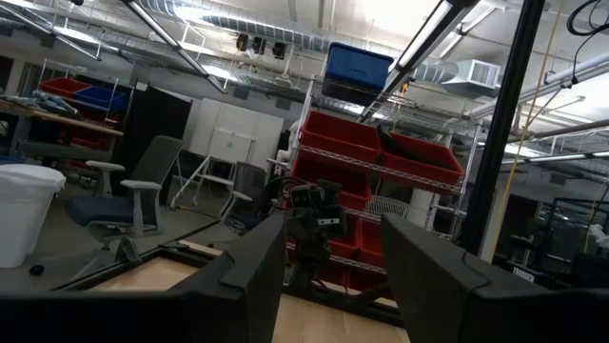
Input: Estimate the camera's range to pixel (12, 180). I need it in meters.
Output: 1.848 m.
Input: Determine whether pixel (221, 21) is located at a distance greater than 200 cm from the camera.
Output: Yes.
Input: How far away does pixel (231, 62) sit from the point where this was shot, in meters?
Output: 4.642 m.
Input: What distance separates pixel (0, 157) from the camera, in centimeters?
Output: 247.9 cm.
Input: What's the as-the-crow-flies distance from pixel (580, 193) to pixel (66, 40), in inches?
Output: 323.4 in.
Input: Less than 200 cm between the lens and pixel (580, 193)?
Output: No.
